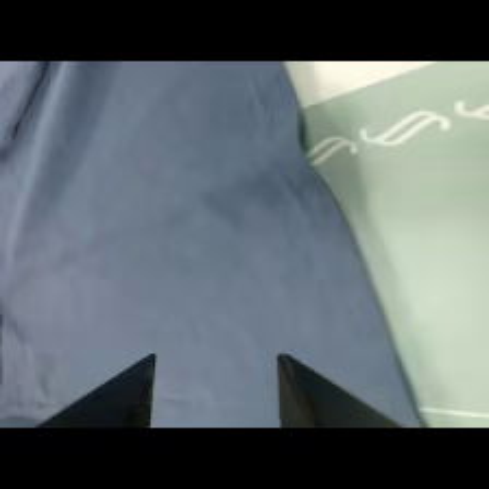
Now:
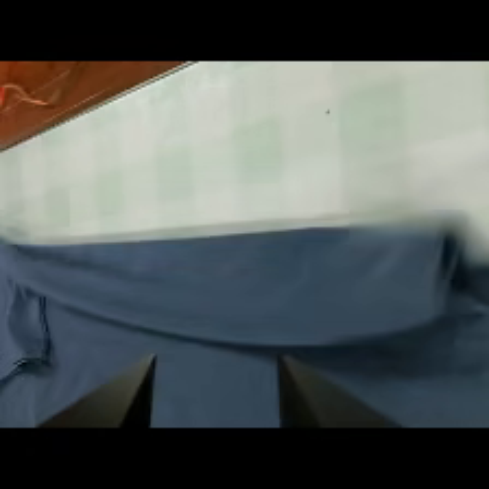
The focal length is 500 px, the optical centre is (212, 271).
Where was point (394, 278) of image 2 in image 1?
out of view
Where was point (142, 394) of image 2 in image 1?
on the gripper
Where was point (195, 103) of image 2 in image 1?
out of view
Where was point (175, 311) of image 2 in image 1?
out of view
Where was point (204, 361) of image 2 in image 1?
out of view
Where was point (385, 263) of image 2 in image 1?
out of view
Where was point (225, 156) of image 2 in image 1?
out of view
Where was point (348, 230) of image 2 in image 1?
out of view
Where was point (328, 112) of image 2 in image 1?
out of view
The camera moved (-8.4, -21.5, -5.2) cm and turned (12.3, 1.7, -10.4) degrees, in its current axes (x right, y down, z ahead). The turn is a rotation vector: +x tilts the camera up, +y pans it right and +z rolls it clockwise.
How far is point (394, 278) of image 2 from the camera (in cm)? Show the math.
Match in image 1: out of view, so can't triangulate
Depth ≈ 28.1 cm
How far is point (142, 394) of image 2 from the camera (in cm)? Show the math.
Match in image 1: it moves with the camera, so can't triangulate
Depth ≈ 16.7 cm
